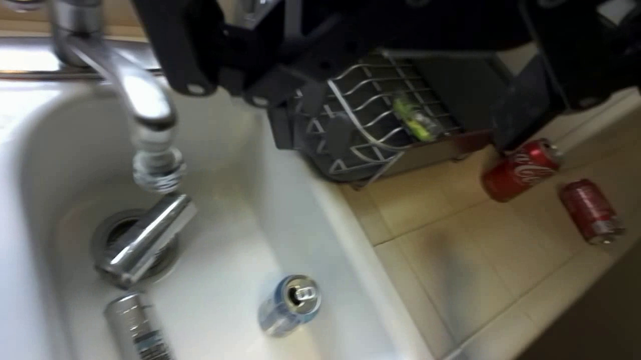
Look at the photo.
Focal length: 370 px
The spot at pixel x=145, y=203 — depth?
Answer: The depth of the spot at pixel x=145, y=203 is 41 centimeters.
